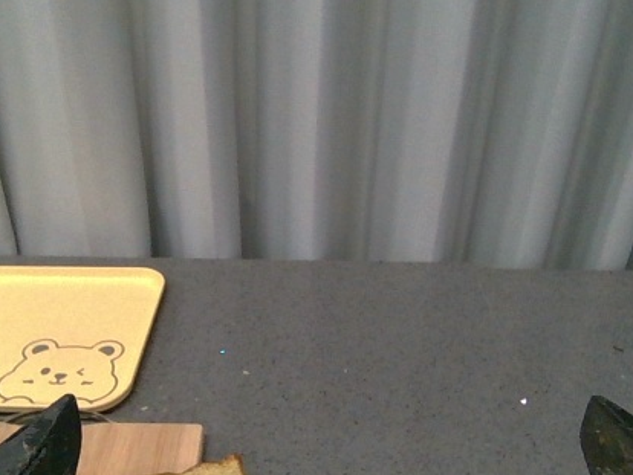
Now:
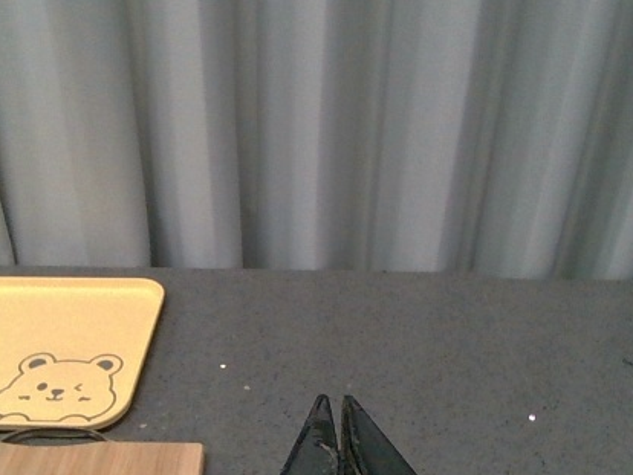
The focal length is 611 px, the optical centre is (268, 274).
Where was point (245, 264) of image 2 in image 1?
[244, 255]
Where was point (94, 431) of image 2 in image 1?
[96, 413]
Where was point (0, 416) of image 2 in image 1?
[5, 399]
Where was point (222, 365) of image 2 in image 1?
[221, 351]
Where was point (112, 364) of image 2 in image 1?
[113, 349]
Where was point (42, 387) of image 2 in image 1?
[45, 371]
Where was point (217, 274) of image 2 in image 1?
[217, 264]
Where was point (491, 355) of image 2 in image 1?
[485, 341]
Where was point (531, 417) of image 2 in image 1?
[523, 401]
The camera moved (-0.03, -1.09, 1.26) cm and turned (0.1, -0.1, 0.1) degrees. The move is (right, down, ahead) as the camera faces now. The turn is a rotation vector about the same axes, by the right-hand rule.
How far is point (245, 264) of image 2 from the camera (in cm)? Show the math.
Match in image 1: (244, 255)
Lens distortion: small
Corrected for the turn = (244, 255) rotated by (-0.1, 0.1, -0.1) degrees = (245, 256)
Disparity in y = 256 - 264 = -8 px, too small to triangulate
Depth by eye ~ 76.8 cm
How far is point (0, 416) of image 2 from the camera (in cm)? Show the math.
Match in image 1: (5, 399)
Lens distortion: small
Corrected for the turn = (5, 399) rotated by (-0.1, 0.1, -0.1) degrees = (6, 400)
Disparity in y = 400 - 416 = -16 px
Pixels from centre = 400 - 274 = 126 px
Depth = (focal length * move down - pixels from centre * move ahead) / disparity = (611 * (-1.09) - 126 * 1.26) / (-16) = (-665.99 - 158.76) / (-16) = -824.75 / (-16) = 51.5 cm
